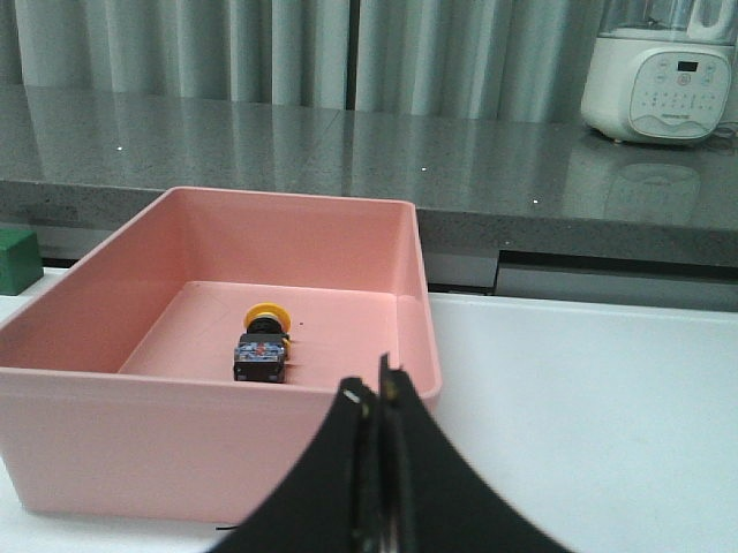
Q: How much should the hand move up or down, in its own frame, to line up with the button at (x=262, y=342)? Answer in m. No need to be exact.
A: Go 0.14 m down.
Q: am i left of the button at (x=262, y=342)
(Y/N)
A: N.
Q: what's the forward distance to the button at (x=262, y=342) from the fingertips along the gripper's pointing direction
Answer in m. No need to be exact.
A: It's 0.29 m.
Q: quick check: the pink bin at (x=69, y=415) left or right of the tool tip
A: That's left.
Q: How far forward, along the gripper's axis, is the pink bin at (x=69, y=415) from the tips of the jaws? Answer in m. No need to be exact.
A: It's 0.14 m.
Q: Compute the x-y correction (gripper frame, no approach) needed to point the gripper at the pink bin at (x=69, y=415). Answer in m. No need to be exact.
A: Move 0.15 m left and 0.10 m down.
